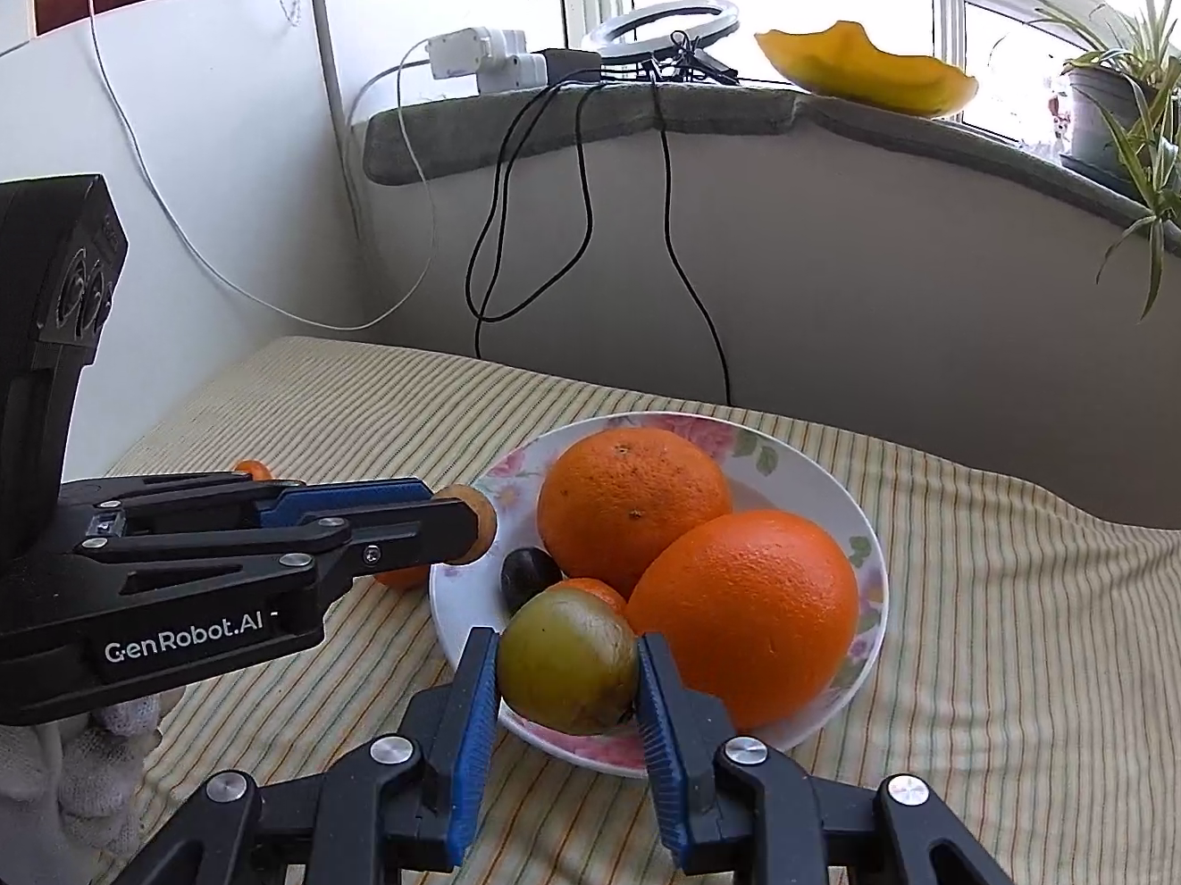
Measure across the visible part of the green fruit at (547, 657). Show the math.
Actual size ≈ 2.8 cm
Edges: (497, 657), (638, 657)
Size in the image = 638 − 497 = 141 px
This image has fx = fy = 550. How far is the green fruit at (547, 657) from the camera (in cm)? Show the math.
Distance from the camera = focal length × actual size / size in the image = 550 × 2.8 / 141 = 10.9 cm
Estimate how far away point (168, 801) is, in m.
0.164
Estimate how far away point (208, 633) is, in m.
0.082
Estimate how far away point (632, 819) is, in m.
0.161
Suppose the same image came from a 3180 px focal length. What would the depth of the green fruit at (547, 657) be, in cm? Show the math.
Distance from the camera = focal length × actual size / size in the image = 3180 × 2.8 / 141 = 63.1 cm
